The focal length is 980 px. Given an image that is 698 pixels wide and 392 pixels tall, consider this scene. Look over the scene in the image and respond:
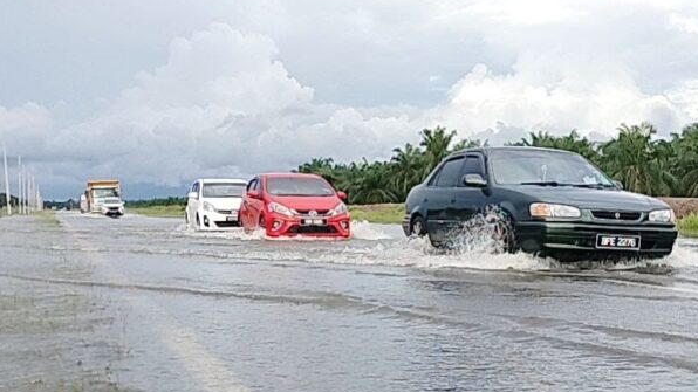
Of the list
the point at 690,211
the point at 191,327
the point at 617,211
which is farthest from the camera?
the point at 690,211

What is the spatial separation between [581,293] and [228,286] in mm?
3312

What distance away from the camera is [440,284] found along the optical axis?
909 cm

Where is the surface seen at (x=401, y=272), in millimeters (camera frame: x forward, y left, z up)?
(10646, -569, -831)

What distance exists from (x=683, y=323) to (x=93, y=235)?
1850 centimetres

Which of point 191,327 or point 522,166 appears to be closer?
point 191,327

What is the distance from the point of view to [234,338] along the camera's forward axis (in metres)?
5.97

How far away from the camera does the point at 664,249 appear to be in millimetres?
10672

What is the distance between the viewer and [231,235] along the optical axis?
69.6 feet

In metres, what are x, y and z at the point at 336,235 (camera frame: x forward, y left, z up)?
(19.22, 0.23, -0.78)

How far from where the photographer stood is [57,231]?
89.5ft

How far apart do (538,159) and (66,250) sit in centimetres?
790

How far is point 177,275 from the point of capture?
419 inches

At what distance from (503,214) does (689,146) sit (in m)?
47.4

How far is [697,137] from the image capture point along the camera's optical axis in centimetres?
5545

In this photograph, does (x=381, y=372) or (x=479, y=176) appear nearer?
(x=381, y=372)

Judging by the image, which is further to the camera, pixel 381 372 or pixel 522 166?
pixel 522 166

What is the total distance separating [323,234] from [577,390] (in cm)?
1493

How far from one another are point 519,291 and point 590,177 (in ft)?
13.7

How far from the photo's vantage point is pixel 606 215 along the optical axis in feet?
34.3

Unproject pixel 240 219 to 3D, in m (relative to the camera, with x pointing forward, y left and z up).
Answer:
(22.11, 2.40, -0.53)

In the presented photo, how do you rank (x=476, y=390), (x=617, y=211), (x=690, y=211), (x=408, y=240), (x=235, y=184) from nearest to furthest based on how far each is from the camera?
(x=476, y=390) → (x=617, y=211) → (x=408, y=240) → (x=235, y=184) → (x=690, y=211)

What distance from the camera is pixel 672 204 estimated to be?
3266 cm
